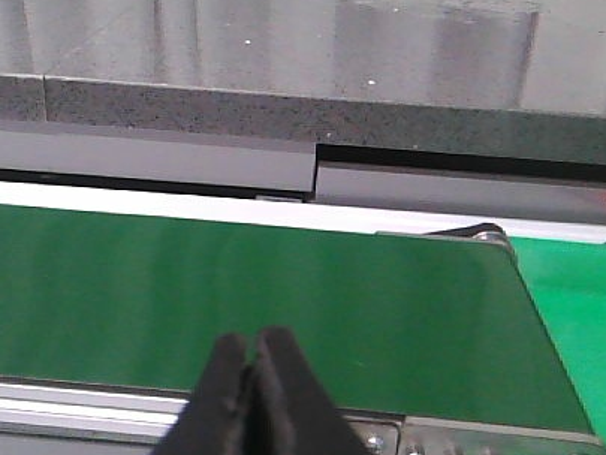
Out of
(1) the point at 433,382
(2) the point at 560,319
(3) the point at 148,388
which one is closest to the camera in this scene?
(3) the point at 148,388

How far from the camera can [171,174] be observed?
0.62 metres

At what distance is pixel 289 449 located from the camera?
3.19 inches

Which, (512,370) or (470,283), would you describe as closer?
(512,370)

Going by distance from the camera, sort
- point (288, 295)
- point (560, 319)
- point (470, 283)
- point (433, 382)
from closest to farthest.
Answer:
point (433, 382)
point (288, 295)
point (470, 283)
point (560, 319)

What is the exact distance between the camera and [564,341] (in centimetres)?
47.0

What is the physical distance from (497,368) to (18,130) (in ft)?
1.44

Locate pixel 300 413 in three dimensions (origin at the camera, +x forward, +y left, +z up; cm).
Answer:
(8.8, 0.0, -2.2)

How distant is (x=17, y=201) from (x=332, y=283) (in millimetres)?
327

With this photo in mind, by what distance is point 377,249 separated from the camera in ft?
1.37

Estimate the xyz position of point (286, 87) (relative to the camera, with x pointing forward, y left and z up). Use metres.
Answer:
(0.592, 0.013, 0.113)

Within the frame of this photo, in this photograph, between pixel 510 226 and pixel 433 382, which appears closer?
pixel 433 382

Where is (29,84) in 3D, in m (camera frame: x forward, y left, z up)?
(0.570, 0.218, 0.114)

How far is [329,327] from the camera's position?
0.35 metres

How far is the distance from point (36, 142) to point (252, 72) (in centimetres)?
19.2

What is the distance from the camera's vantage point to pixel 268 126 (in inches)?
23.09

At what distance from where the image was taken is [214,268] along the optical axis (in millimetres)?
383

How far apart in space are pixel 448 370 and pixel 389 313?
0.04 meters

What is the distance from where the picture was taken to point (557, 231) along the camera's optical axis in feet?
2.01

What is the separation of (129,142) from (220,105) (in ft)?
0.29

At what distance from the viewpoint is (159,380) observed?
301mm

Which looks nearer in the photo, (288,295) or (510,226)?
(288,295)

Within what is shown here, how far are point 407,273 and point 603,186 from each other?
0.978 ft
